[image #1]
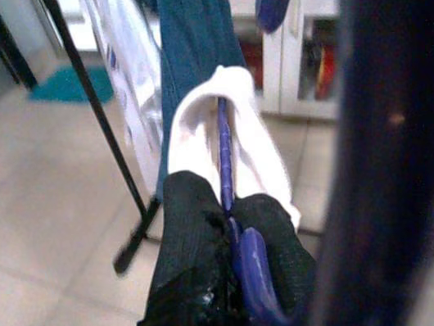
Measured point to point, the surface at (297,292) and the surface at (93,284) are 93.7 cm apart.
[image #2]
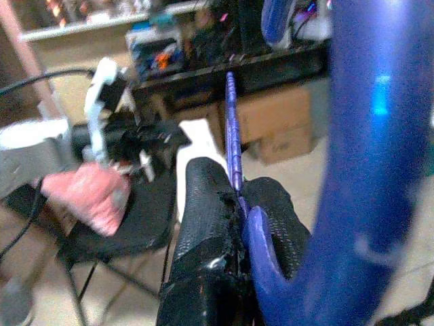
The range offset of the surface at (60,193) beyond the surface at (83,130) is 43.1 cm.
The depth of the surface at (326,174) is 5.7 cm.
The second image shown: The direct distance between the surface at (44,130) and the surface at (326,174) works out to 33.3 cm.
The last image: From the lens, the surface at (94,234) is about 90.6 cm away.
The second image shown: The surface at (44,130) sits 30.6 cm from the camera.
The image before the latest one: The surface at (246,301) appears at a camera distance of 6.3 cm.
